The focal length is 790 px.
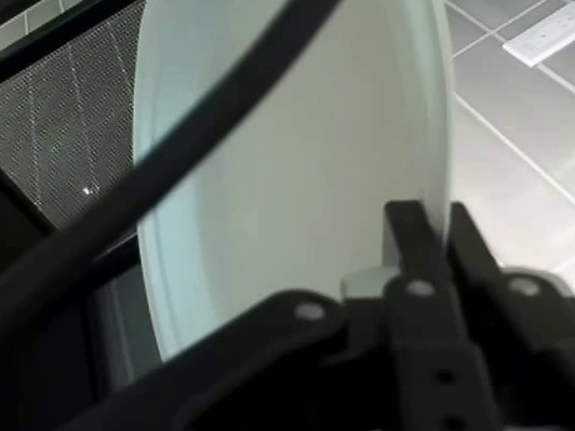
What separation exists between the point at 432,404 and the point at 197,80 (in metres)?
0.179

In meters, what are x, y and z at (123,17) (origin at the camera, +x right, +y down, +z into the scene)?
(-0.190, -0.230, 0.906)

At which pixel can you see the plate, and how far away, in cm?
(337, 140), 21.0 cm

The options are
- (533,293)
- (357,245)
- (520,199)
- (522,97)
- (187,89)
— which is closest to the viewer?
(533,293)

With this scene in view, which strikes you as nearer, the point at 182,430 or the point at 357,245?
the point at 182,430

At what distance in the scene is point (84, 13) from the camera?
87.0cm

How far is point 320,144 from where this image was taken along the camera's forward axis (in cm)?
21.8

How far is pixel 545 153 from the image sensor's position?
88.8 cm

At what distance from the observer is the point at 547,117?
920mm

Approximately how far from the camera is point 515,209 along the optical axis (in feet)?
2.833

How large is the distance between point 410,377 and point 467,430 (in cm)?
1.1

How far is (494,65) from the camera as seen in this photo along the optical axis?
1.022 metres

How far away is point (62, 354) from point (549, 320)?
2.719ft

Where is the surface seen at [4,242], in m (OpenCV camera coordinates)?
(-0.313, 0.029, 0.884)

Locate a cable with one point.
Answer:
[272, 55]

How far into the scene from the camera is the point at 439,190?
155mm

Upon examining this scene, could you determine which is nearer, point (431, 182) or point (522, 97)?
point (431, 182)

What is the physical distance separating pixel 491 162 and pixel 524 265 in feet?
0.518

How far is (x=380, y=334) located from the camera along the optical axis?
0.407ft
